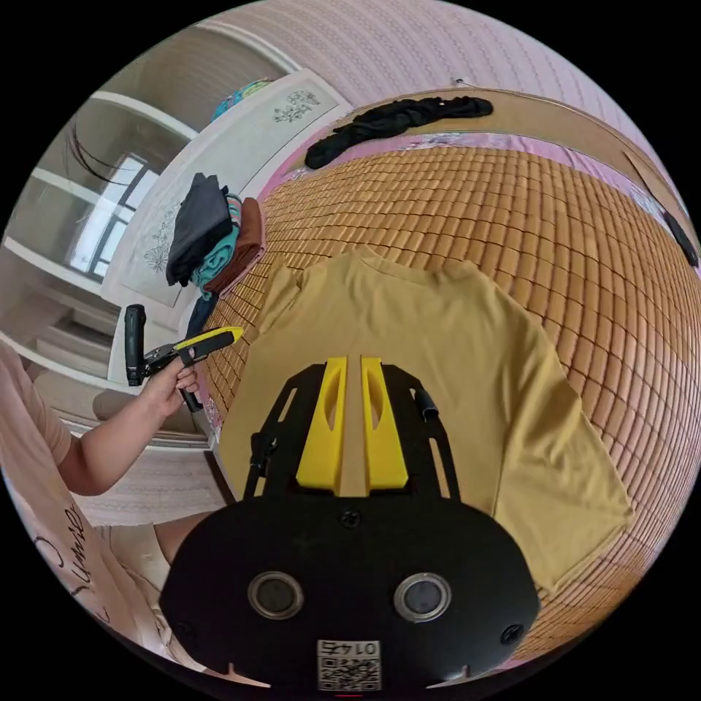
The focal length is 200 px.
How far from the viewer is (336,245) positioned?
1.211 ft

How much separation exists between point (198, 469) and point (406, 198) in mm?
2012

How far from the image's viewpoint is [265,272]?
49.8 centimetres

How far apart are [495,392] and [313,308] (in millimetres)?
306

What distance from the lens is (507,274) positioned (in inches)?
7.92

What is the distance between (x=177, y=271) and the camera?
1.491ft

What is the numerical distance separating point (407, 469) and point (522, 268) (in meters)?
0.28

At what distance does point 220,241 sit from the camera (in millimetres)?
448

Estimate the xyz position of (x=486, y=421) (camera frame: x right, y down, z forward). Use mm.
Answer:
(143, 66, 183)

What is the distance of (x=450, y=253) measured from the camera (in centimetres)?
24.9

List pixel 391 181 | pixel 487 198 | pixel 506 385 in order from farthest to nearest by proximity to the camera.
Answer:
1. pixel 391 181
2. pixel 487 198
3. pixel 506 385

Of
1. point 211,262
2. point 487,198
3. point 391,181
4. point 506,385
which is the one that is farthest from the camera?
point 211,262

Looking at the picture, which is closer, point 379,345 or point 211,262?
point 379,345

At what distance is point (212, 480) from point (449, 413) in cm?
183.6

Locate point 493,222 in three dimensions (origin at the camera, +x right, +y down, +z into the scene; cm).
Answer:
(20.9, -20.1, 21.9)

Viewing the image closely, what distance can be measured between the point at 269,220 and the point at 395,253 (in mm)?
615

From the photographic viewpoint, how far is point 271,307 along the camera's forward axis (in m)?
0.43

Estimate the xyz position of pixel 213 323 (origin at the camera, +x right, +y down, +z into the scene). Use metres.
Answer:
(-0.491, -0.124, 0.625)

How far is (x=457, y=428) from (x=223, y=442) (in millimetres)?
486

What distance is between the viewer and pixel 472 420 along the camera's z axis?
0.630ft

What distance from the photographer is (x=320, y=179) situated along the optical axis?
1.750 feet

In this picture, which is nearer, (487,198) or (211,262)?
(487,198)

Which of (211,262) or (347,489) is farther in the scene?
(211,262)
